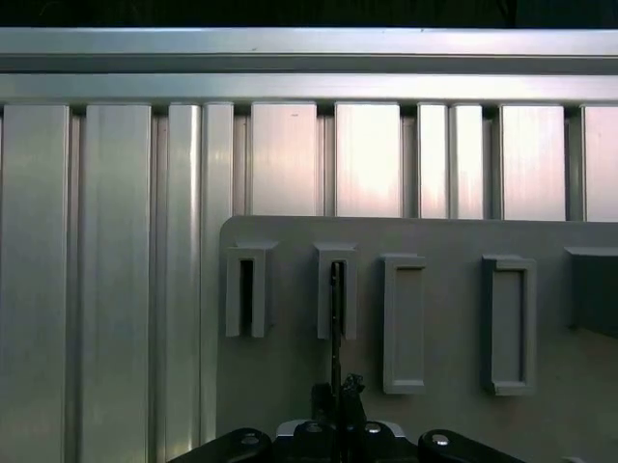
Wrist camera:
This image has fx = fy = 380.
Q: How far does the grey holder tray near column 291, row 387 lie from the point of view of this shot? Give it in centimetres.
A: approximately 17.2 centimeters
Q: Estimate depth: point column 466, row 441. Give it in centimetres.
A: approximately 10.4 centimeters
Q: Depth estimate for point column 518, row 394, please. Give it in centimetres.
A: approximately 16.1 centimeters
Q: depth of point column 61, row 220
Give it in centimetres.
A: approximately 17.9 centimeters
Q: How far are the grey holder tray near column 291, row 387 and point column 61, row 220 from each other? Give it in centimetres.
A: approximately 13.3 centimeters
